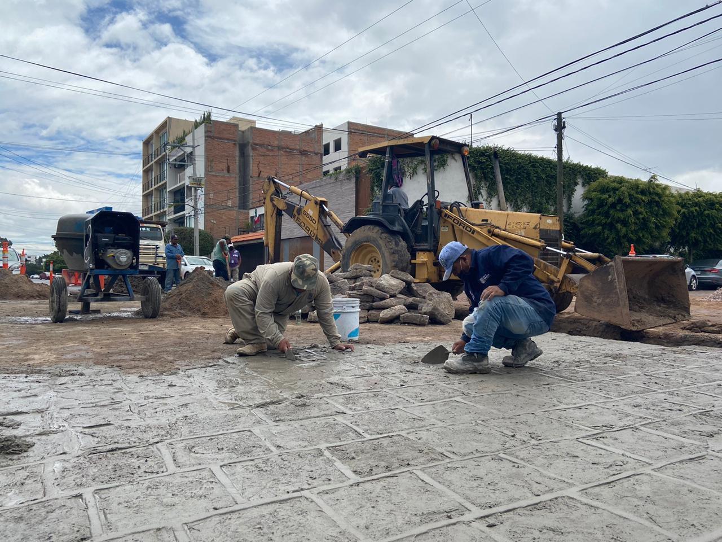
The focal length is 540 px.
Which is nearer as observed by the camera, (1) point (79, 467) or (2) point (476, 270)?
(1) point (79, 467)

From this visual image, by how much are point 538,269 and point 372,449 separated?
6149mm

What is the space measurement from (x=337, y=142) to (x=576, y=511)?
4483 centimetres

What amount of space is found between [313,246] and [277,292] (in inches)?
698

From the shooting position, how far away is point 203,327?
8070 mm

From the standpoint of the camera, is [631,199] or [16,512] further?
[631,199]

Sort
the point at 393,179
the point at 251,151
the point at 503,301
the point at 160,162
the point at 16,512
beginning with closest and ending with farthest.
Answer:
the point at 16,512 < the point at 503,301 < the point at 393,179 < the point at 251,151 < the point at 160,162

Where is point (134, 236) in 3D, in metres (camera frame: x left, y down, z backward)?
(3.77, -0.58, -9.07)

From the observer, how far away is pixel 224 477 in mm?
2303

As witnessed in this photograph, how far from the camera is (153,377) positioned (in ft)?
14.1

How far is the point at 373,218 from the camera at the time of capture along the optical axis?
31.1ft

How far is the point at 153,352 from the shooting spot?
18.5 feet

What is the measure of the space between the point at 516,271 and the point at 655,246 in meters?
22.9

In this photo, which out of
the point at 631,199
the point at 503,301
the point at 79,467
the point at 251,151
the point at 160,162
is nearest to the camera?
the point at 79,467

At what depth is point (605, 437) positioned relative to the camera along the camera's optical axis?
2.86 meters

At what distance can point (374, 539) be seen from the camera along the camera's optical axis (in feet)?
5.98

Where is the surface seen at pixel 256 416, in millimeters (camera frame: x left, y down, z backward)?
(611, 848, -3180)

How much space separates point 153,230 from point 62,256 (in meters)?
7.12

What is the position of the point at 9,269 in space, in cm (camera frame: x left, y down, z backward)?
(1008, -4, -1563)

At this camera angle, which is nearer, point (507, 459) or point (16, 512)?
point (16, 512)

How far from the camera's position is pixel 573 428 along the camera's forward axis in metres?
3.01

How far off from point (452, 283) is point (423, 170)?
2.90 m

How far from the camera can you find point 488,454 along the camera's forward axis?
261 cm
